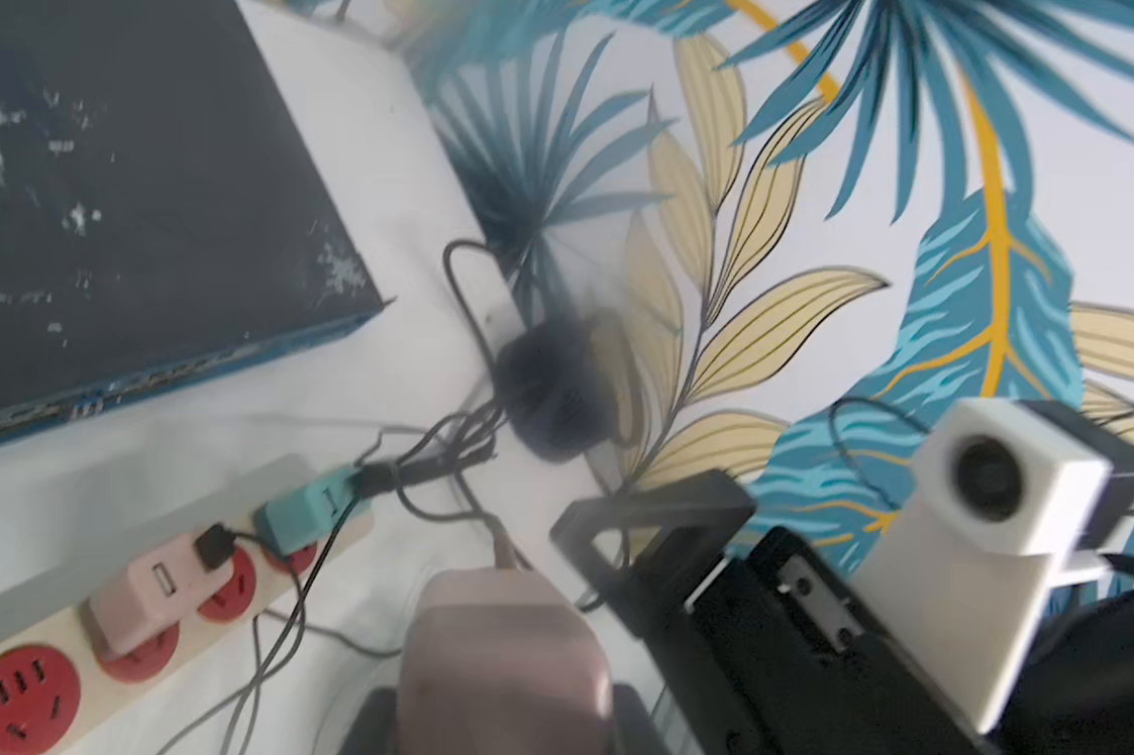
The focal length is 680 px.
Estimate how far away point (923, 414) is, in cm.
63.0
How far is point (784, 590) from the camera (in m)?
0.24
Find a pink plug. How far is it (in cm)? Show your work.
Location: (139, 597)
Endpoints: (144, 554), (183, 617)
Span in pixels = sqrt((183 - 144)^2 + (617 - 554)^2) = 74 px
Physical span ≈ 2.8 cm
Depth = focal length * physical span / span in pixels = 680 * 2.8 / 74 = 25.7 cm
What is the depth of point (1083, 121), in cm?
55.0
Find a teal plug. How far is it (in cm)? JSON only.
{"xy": [306, 511], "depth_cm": 33.1}
